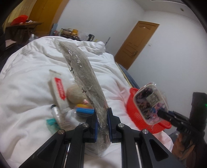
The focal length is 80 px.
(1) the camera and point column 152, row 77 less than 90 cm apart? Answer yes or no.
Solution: no
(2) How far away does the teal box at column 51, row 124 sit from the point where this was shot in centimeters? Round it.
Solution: 15
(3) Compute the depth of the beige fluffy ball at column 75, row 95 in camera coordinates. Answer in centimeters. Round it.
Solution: 24
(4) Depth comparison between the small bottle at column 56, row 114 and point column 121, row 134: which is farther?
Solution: small bottle at column 56, row 114
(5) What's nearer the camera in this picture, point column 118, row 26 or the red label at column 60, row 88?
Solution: red label at column 60, row 88
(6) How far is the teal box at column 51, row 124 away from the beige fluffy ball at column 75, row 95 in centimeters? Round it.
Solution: 12
